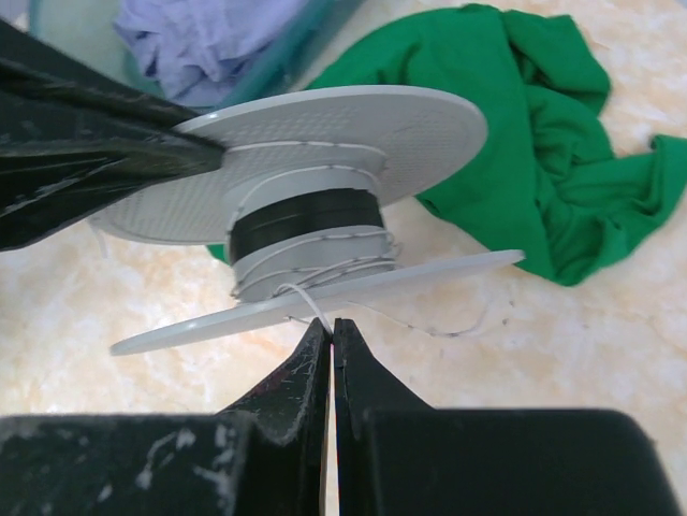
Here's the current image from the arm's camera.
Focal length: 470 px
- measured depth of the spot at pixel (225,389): 40cm.
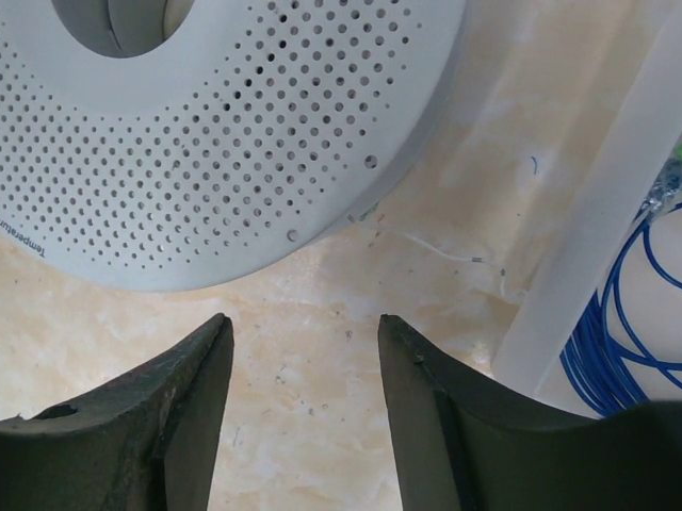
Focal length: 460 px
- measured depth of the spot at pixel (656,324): 17cm.
